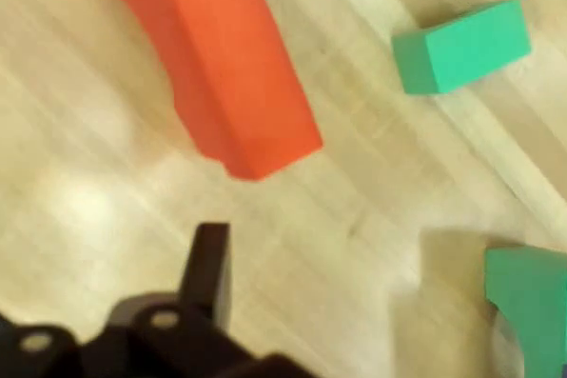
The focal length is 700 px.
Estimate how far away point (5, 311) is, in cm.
36.5
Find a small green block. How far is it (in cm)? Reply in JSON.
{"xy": [445, 55], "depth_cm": 41.8}
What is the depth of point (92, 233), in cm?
37.9
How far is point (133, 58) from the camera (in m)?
0.38
